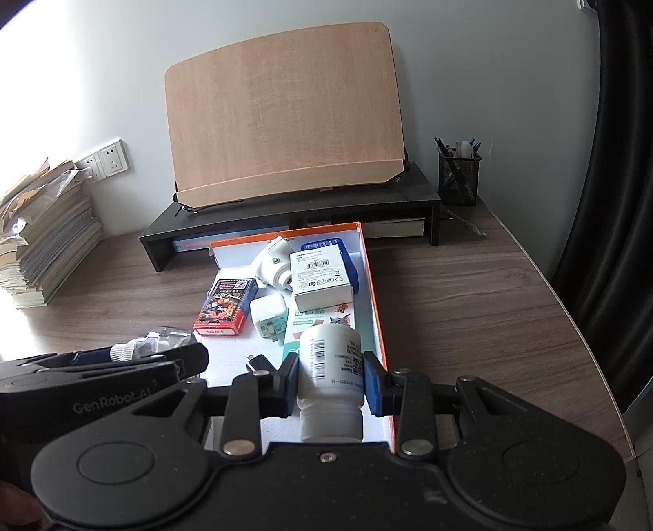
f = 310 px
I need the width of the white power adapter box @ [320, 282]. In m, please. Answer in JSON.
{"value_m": 0.06}
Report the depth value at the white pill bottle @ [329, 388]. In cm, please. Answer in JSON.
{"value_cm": 12}
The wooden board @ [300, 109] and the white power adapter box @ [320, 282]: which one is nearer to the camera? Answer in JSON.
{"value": "white power adapter box"}
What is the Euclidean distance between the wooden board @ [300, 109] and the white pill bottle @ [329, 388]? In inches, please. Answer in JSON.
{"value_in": 17}
